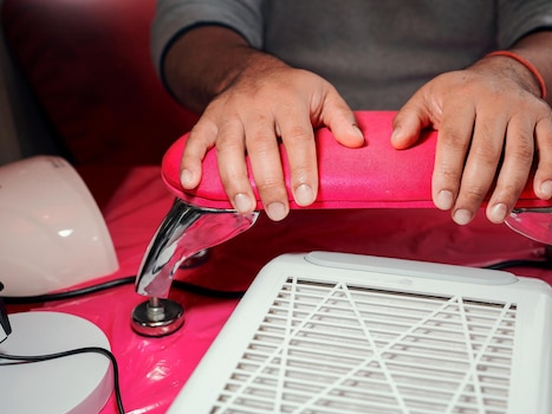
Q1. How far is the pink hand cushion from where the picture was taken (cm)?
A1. roughly 68.4 centimeters

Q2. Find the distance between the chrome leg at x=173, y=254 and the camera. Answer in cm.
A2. roughly 71.7 centimeters

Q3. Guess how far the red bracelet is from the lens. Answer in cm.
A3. roughly 84.3 centimeters

